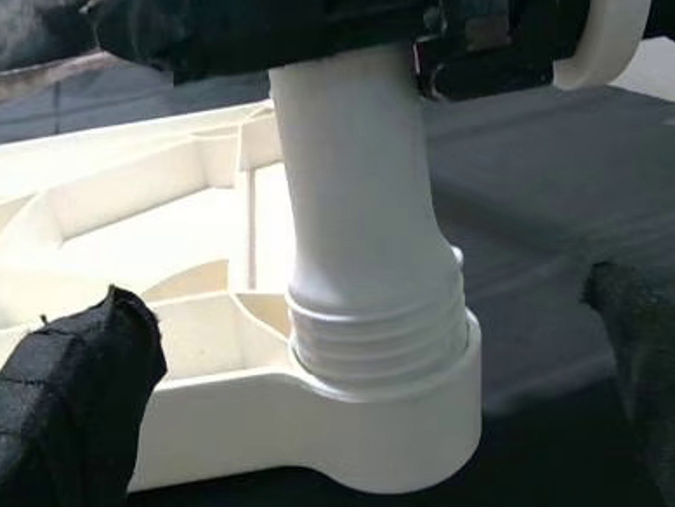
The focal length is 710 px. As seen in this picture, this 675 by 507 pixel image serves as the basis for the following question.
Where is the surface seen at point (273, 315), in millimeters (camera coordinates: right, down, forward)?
(-21, 20, 228)

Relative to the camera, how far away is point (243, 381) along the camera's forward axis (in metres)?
0.200

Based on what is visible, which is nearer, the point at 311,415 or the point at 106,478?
the point at 106,478

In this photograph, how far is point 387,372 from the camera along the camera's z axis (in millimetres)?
192

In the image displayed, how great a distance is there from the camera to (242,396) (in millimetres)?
202

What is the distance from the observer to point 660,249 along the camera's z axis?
30.5cm

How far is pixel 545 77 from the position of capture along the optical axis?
0.160 metres

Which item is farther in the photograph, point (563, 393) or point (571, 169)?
point (571, 169)

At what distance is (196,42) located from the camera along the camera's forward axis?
14.0 cm

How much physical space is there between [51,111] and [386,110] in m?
0.662

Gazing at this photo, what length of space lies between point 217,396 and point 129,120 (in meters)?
0.464

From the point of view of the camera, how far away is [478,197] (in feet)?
1.280

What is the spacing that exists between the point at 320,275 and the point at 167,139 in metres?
0.274

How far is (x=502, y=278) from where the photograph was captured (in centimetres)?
30.0

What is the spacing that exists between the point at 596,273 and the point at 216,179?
13.53 inches

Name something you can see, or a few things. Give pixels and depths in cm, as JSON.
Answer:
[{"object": "socket", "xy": [379, 410], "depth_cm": 19.6}]

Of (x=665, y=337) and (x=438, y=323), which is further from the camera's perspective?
(x=438, y=323)

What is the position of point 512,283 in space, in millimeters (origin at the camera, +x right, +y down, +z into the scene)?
(73, 13, 295)
